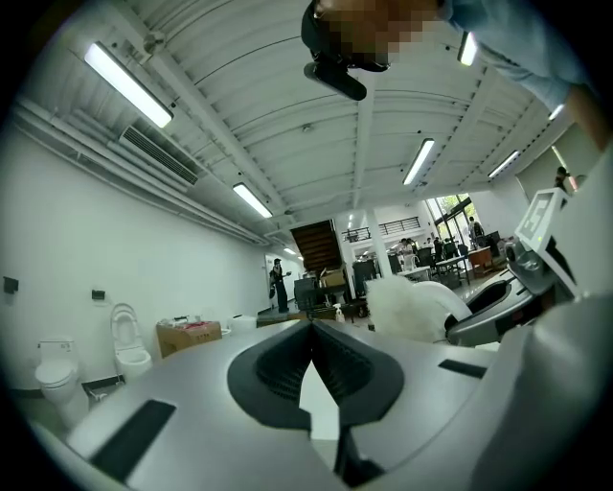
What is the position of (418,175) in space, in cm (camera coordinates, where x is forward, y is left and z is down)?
(279.0, -265.5, -172.1)

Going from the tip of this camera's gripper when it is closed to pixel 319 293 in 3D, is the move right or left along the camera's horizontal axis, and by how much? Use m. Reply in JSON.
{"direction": "right", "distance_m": 0.249}

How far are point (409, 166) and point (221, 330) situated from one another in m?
4.81

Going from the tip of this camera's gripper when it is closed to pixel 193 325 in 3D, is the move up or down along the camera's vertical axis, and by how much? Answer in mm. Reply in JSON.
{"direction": "down", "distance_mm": 983}

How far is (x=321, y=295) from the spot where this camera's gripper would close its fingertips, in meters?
3.77

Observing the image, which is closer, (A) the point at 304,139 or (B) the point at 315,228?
(A) the point at 304,139

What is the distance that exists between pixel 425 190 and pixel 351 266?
318.3cm

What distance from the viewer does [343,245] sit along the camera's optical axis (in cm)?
441.0

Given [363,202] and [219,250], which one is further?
[363,202]

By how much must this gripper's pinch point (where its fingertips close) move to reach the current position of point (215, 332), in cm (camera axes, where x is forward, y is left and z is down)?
(145.9, 122.8, 109.1)

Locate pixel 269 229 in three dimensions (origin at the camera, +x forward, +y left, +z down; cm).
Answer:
(444.4, 120.2, -52.2)

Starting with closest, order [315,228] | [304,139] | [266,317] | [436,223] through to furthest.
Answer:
[304,139], [266,317], [315,228], [436,223]

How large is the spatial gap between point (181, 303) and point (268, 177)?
2.67 m

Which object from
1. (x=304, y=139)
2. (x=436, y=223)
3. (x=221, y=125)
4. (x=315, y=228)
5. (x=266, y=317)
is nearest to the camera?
(x=221, y=125)

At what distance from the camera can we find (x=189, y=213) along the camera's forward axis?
7.565 feet

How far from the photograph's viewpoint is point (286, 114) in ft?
4.53

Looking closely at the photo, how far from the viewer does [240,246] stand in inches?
154.25

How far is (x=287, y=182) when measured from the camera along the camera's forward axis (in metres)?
2.67

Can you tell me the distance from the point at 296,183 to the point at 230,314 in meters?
3.18

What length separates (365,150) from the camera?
188.5 cm

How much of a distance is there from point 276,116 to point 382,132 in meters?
1.57

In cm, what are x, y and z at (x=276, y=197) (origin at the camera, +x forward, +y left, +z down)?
(278.2, 63.2, -98.7)

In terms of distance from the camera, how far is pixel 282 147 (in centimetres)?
185.4

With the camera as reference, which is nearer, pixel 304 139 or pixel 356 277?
pixel 304 139

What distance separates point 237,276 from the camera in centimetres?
346.9

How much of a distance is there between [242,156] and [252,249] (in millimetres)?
3210

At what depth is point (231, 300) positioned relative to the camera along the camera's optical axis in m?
3.04
